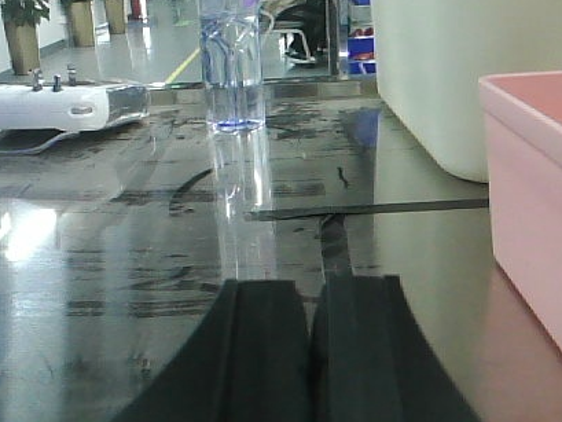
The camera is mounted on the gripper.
Q1. Give me the range from the camera to point [70, 374]. Give it in cm.
A1. ~29.9 cm

Q2. Tell me the distance from the viewpoint to point [366, 356]. Give it in cm.
A2. ~8.9 cm

Q3. How far away from the viewer does point [351, 91] sit in cm?
A3. ~80.8 cm

Q4. Camera distance of point [2, 267] in cm?
A4. ~40.1 cm

Q5. In this image, which is closer: point [296, 373] or point [429, 140]?
A5. point [296, 373]

Q6. Estimate how far from the lens point [253, 234] is. Give it in cm.
A6. ~43.1 cm

Q7. What is the true 3D distance from point [253, 234] to point [2, 267] in cm?
A7. ~14.5 cm

